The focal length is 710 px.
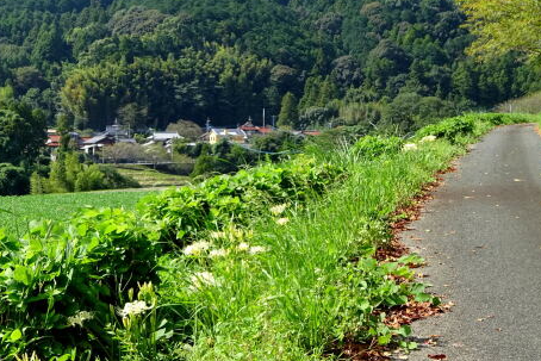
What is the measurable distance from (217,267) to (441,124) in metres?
17.7

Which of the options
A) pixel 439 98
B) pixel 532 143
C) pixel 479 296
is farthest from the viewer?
pixel 439 98

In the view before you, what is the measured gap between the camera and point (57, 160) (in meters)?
62.4

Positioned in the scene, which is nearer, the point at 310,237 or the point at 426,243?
the point at 310,237

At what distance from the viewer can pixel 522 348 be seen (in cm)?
369

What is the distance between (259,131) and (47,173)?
2525 centimetres

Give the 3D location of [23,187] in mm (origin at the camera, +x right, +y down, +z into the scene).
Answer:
(-18557, 525, 52690)

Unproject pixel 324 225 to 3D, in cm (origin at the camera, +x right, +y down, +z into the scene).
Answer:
(42, 35, 552)

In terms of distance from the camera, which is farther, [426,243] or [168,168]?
[168,168]

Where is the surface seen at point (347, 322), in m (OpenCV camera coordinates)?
(0.42, 0.77, 3.86)

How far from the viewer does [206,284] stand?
431cm

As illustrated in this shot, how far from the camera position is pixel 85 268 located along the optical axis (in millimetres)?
3639

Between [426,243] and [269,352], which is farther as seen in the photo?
[426,243]

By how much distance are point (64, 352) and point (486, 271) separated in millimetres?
3193

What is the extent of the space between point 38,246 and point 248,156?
6.99m

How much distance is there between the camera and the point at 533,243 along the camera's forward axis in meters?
6.25

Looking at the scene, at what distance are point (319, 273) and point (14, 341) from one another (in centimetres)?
191

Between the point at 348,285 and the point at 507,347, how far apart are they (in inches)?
39.7

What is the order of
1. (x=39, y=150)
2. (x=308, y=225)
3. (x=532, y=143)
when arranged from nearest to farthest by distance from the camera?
(x=308, y=225)
(x=532, y=143)
(x=39, y=150)

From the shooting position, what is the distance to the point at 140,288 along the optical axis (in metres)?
3.71

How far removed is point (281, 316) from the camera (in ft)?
12.3

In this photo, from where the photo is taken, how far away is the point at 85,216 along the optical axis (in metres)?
4.30

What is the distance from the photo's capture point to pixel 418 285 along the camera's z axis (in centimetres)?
464
